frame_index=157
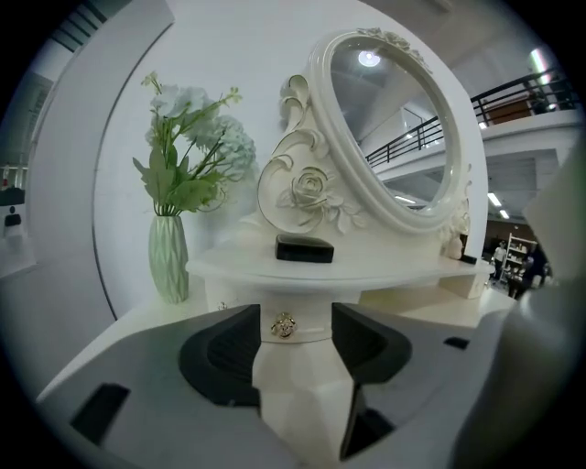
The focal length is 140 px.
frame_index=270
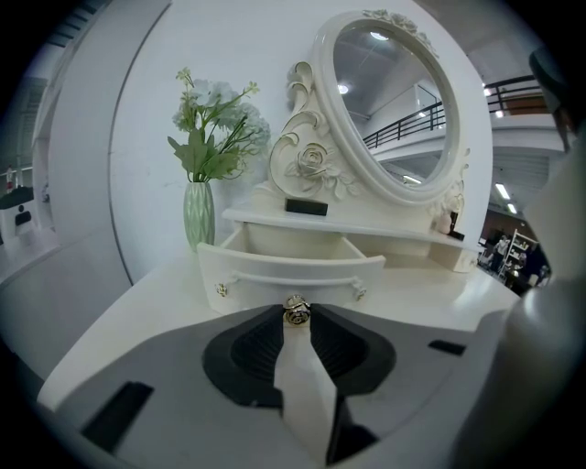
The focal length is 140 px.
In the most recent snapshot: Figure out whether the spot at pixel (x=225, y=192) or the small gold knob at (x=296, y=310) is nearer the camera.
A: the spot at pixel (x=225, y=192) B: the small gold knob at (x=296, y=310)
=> B
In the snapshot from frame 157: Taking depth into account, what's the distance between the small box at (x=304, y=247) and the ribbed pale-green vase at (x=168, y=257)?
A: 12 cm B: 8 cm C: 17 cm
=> C
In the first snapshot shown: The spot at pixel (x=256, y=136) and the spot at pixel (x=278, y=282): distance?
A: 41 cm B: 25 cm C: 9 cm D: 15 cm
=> B
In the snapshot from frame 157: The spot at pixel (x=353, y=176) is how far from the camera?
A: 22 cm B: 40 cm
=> A
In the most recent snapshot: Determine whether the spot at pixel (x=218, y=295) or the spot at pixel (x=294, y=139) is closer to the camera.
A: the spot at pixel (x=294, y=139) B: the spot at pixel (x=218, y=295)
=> B
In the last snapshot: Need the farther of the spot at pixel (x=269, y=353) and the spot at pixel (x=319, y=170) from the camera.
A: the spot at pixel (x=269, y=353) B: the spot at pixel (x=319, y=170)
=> B
